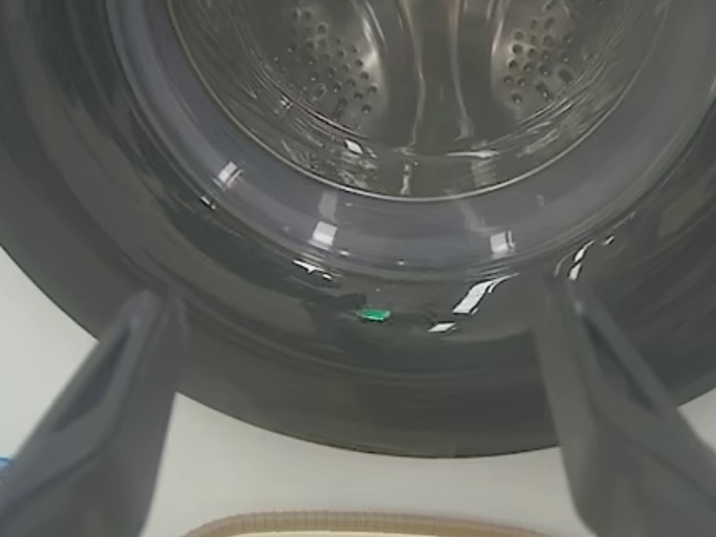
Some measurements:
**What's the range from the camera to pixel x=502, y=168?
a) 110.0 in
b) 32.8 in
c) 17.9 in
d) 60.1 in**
c

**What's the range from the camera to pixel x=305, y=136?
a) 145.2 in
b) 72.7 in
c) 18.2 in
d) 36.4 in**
c

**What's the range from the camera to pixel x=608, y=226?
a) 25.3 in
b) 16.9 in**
b

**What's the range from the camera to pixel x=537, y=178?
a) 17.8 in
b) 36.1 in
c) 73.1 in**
a

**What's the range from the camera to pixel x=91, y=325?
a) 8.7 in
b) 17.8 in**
b

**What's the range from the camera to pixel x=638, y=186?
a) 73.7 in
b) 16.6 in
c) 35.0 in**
b

